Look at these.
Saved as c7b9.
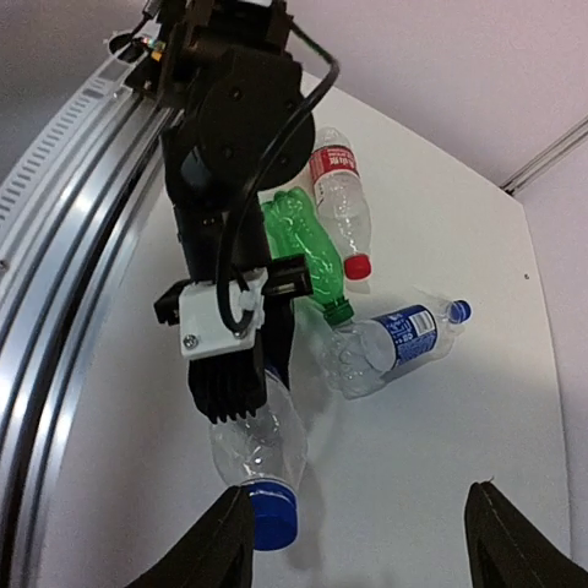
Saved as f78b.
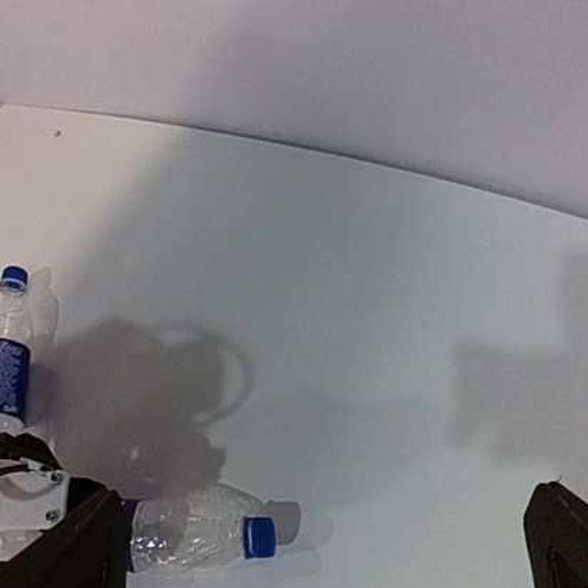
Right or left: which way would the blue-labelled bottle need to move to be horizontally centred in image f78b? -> right
